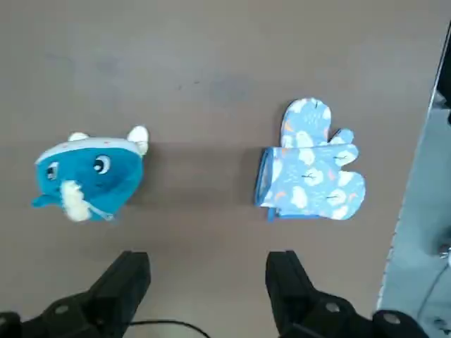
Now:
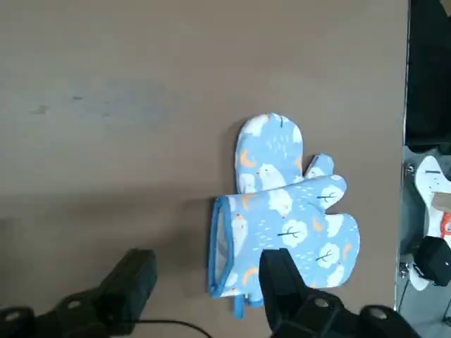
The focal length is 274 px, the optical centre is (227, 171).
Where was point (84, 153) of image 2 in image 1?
[196, 114]
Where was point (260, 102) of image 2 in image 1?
[304, 89]
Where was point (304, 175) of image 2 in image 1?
[329, 141]
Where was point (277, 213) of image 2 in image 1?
[304, 163]
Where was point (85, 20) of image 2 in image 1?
[204, 38]
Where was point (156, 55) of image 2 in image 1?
[241, 58]
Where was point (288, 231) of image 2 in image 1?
[309, 175]
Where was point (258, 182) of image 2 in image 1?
[294, 142]
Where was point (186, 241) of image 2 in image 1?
[245, 171]
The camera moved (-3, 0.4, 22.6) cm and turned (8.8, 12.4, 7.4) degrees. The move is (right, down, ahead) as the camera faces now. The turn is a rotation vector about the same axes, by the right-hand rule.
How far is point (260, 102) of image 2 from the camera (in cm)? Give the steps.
Match in image 1: (304, 89)
Lens distortion: small
With the camera's turn undone = (304, 89) rotated by (-8.8, -12.4, -7.4) degrees = (234, 130)
Disparity in y = 130 - 102 = 28 px
Pixels from centre = 130 - 171 = -41 px
Depth = (focal length * move down - pixels from centre * move ahead) / disparity = (274 * 0.4 - (-41) * 22.6) / 28 = (109.6 - (-926.6)) / 28 = 1036.2 / 28 = 37.0 cm
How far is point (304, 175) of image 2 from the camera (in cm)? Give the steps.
Match in image 1: (329, 141)
Lens distortion: small
With the camera's turn undone = (329, 141) rotated by (-8.8, -12.4, -7.4) degrees = (263, 175)
Disparity in x = 263 - 304 = -41 px
Pixels from centre = 263 - 227 = 36 px
Depth = (focal length * move right - pixels from centre * move ahead) / disparity = (274 * (-3) - 36 * 22.6) / (-41) = (-822 - 813.6) / (-41) = -1635.6 / (-41) = 39.9 cm
